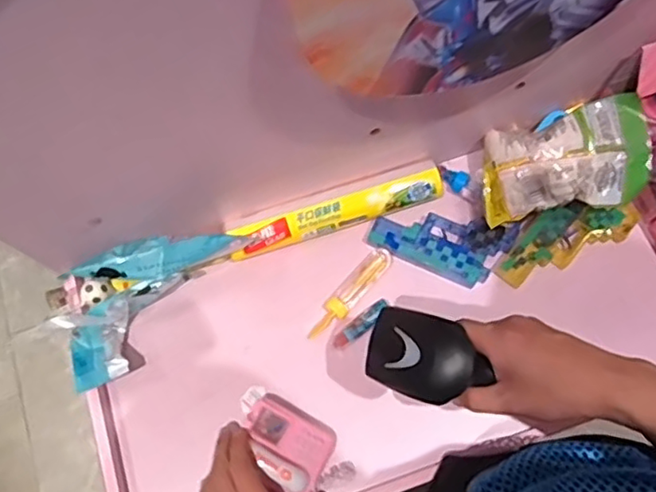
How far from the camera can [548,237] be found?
702mm

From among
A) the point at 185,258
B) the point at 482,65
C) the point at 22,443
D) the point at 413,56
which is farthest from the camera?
the point at 22,443

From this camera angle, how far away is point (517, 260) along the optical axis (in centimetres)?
69.4

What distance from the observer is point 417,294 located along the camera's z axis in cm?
70.8

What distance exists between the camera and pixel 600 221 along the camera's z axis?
2.291 feet

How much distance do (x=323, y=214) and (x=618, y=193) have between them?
0.322 metres

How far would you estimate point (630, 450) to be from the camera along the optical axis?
0.558 m

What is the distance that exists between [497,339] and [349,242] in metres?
0.274

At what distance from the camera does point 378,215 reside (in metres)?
0.708

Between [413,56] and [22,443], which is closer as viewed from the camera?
[413,56]

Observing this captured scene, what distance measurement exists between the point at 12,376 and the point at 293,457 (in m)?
1.276

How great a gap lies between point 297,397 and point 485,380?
0.832 ft

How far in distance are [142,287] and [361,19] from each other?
1.319 feet

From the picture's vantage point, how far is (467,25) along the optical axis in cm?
42.9

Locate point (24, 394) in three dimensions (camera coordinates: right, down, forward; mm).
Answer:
(-774, 378, 1605)

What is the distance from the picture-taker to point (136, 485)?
0.656 meters

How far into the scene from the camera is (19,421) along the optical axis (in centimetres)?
159.3

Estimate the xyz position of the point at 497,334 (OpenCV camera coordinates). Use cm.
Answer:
(13.4, 7.0, 48.7)

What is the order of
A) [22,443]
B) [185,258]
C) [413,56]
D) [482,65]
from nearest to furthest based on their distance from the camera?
[413,56] → [482,65] → [185,258] → [22,443]

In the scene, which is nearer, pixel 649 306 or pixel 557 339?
pixel 557 339

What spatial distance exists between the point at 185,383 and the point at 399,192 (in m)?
0.323

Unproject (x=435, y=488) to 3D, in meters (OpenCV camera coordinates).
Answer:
(0.109, 0.245, 0.624)
